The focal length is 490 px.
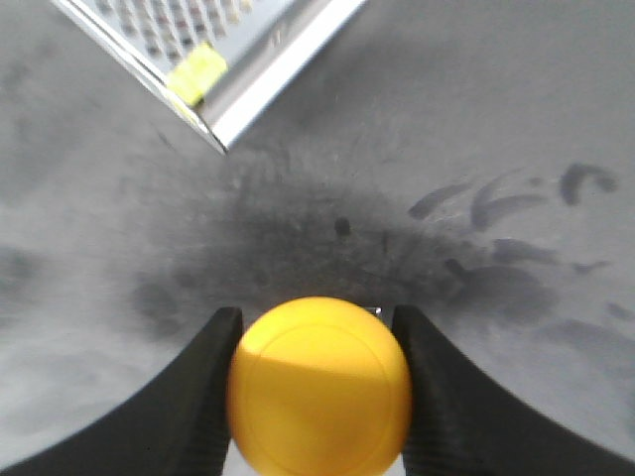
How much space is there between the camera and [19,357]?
0.176 meters

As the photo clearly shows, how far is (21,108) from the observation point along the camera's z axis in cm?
19.1

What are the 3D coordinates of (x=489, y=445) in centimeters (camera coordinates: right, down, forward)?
(2.3, 2.9, 6.5)

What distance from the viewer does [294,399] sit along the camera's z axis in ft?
0.313

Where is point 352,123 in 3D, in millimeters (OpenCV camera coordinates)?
(14, -38, 190)

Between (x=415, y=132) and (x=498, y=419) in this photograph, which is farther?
(x=415, y=132)

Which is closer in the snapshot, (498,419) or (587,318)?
(498,419)

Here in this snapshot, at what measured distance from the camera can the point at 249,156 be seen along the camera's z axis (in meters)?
0.188

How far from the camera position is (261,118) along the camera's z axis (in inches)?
7.46

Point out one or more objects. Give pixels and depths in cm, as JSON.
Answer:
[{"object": "yellow push-button switch", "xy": [317, 392], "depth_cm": 9.6}, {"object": "yellow sticker", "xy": [198, 71], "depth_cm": 15.2}]

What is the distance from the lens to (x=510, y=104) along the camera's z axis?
0.192 metres

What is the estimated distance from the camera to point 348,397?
0.313 ft

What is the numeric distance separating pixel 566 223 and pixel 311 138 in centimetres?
10.1

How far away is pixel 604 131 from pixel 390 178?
84 mm

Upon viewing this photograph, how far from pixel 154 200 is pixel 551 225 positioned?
0.149 m

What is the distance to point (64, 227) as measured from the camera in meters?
0.184

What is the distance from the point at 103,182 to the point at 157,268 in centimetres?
3.9
